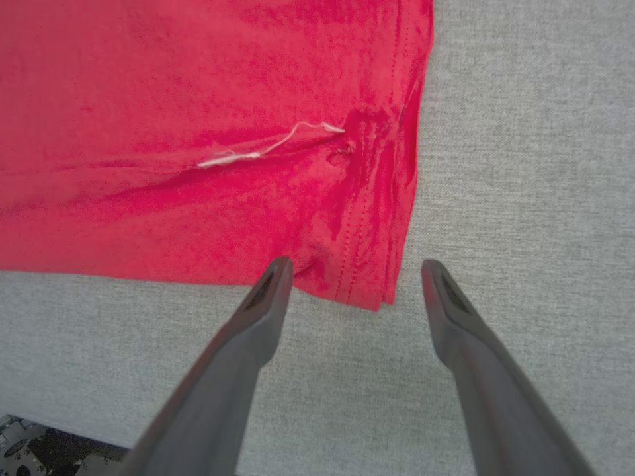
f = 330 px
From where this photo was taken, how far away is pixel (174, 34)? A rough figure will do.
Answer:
Depth: 17 centimetres.
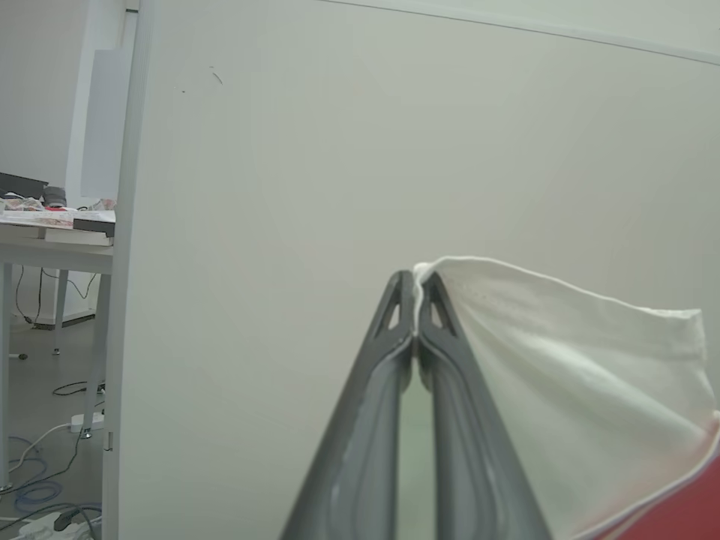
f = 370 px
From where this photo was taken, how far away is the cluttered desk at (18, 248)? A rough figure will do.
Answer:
Depth: 65 centimetres.
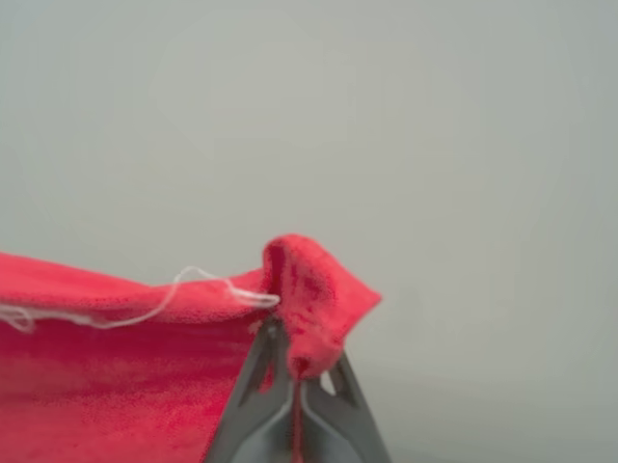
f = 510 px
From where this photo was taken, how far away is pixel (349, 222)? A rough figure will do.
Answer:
Depth: 56 centimetres.
